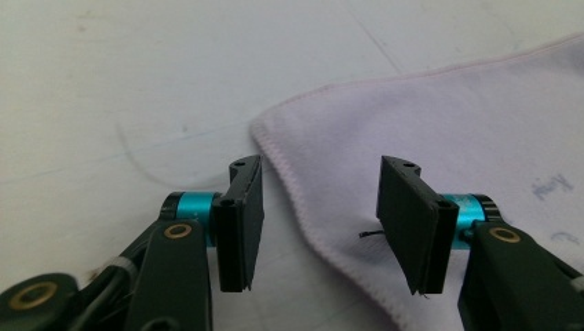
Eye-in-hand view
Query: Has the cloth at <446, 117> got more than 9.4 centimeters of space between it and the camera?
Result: yes
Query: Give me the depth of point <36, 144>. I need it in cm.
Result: approx. 10.3 centimeters
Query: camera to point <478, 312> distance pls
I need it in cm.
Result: approx. 6.4 centimeters
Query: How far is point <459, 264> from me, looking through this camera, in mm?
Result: approx. 99 millimeters
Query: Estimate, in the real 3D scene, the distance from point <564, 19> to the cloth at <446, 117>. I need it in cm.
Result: approx. 21.6 centimeters
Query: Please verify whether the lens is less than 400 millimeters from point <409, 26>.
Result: yes
